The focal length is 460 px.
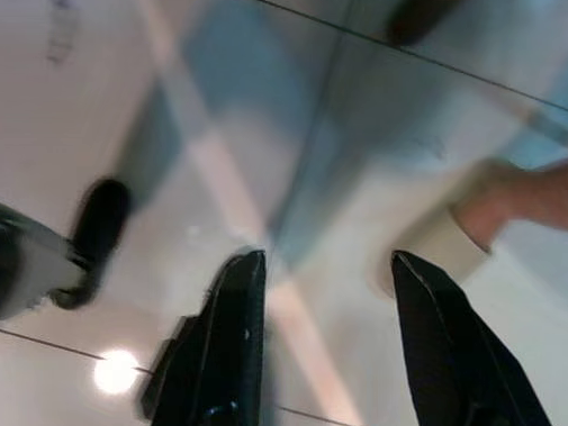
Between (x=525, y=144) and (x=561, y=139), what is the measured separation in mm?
60

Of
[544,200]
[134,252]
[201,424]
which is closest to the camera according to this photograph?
[201,424]

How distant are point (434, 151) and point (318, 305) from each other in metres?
0.280

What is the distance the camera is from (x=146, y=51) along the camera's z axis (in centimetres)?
61.6

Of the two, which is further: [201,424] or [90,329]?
[90,329]

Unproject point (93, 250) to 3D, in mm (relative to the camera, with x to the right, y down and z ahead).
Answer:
(-253, 49, 618)

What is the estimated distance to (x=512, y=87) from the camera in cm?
68.3

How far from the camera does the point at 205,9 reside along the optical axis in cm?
62.0

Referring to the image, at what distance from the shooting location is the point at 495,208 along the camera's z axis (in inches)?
22.68

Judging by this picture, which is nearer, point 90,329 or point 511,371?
point 511,371

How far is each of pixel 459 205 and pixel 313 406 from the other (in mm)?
362

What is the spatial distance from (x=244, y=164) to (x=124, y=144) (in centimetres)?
16.4

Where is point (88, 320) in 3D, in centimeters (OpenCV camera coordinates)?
(-26.7, 14.7, 63.5)

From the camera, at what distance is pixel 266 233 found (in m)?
0.651

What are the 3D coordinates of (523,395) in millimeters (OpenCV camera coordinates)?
(37, 28, 71)

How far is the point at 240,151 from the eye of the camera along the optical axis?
0.636 metres

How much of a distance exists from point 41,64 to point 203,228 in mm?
304

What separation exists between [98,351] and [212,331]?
63.6cm

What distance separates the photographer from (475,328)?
0.081 meters

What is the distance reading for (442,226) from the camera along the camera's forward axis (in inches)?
24.29

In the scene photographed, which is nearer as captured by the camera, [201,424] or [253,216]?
[201,424]

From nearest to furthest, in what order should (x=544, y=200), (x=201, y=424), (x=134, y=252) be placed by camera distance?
1. (x=201, y=424)
2. (x=544, y=200)
3. (x=134, y=252)

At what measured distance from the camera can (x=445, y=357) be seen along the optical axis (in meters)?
0.079
